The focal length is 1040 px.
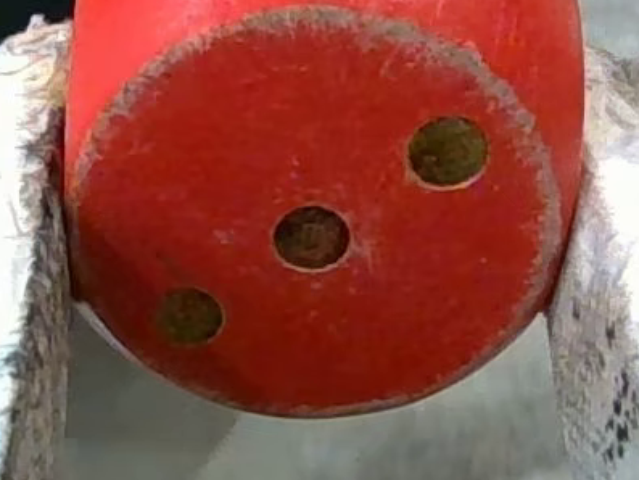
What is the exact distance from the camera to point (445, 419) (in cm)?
79.6

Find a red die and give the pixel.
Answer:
(322,131)

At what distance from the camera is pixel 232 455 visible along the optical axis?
0.773 metres

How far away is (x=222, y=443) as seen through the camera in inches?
30.63

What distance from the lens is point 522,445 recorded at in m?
0.785
